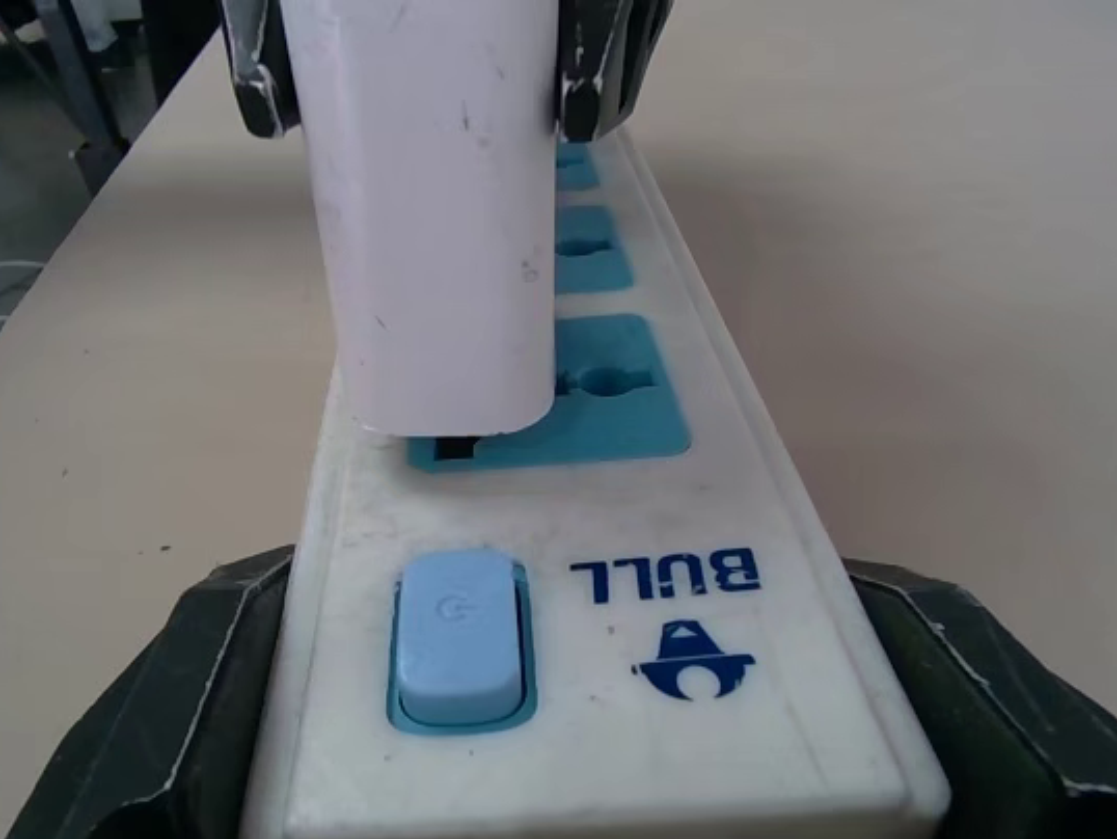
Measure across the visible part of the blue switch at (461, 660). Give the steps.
Real size: about 1.7 cm
Edges: (461, 551), (461, 734)
Size in the image = 734 - 551 = 183 px
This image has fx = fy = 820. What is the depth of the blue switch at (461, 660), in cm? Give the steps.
Distance from the camera = focal length * real size / size in the image = 820 * 1.7 / 183 = 7.6 cm
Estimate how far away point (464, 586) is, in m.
0.076
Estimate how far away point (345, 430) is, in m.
0.101
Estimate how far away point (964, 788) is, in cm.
6.4
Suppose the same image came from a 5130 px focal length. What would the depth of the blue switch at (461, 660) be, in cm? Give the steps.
Distance from the camera = focal length * real size / size in the image = 5130 * 1.7 / 183 = 47.7 cm
